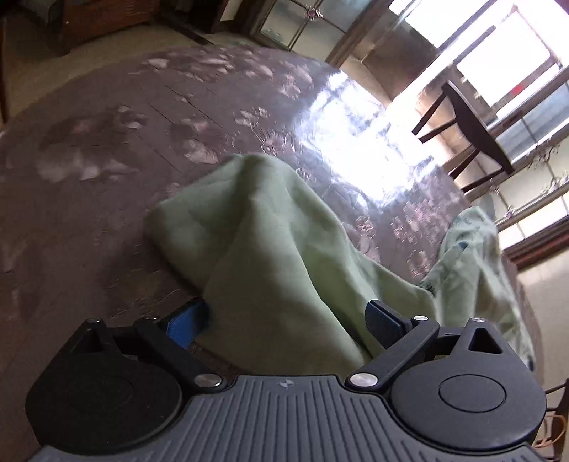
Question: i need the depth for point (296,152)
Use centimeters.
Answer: 26.5

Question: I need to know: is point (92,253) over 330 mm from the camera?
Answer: No.

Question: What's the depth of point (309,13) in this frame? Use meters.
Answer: 1.611

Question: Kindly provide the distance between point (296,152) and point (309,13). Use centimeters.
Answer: 223.9

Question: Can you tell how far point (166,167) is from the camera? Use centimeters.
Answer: 19.0

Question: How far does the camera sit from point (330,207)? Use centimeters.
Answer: 25.3

